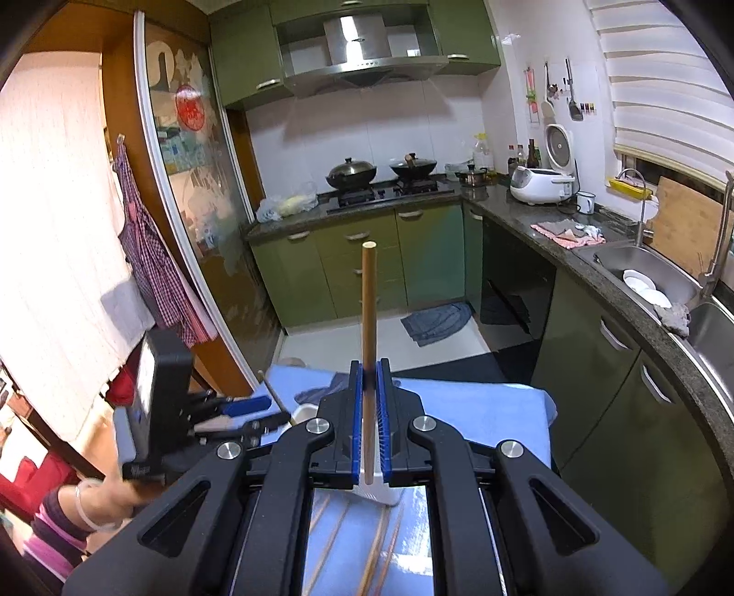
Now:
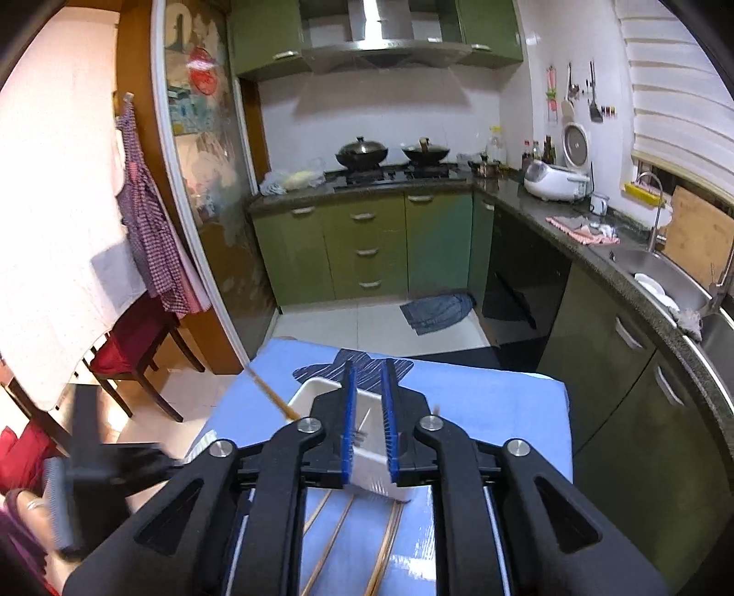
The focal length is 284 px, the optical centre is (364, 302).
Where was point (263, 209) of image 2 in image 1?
[260, 237]
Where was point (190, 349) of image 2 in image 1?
[201, 375]
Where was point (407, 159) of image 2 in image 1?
[396, 175]
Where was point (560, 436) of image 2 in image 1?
[538, 442]
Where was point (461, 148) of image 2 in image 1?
[448, 159]
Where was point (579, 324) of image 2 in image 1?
[568, 328]
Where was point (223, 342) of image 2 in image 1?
[232, 367]
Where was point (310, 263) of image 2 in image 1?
[310, 285]
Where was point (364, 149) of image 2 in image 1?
[352, 170]
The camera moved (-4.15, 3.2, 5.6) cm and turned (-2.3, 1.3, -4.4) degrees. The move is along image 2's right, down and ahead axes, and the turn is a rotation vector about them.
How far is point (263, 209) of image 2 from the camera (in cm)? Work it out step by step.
Match in image 1: (260, 237)
Lens distortion: too large to triangulate
Depth by eye ≈ 147.8 cm
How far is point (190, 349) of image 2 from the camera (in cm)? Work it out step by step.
Match in image 1: (201, 375)
Lens distortion: too large to triangulate
Depth by eye ≈ 150.7 cm
